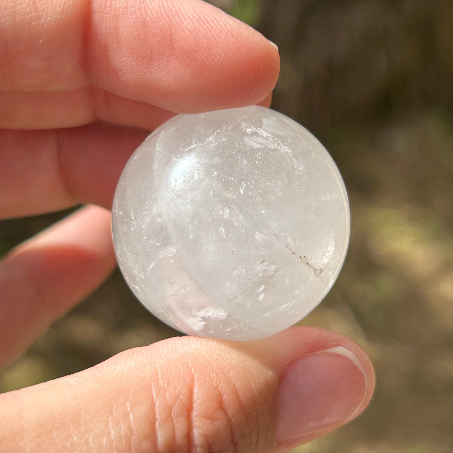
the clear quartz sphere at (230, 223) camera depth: 10 centimeters
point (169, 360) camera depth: 11 centimeters
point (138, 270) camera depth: 11 centimeters
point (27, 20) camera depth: 12 centimeters
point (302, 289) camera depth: 11 centimeters
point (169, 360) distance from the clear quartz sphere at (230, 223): 2 centimeters
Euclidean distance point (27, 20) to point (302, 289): 6 centimeters
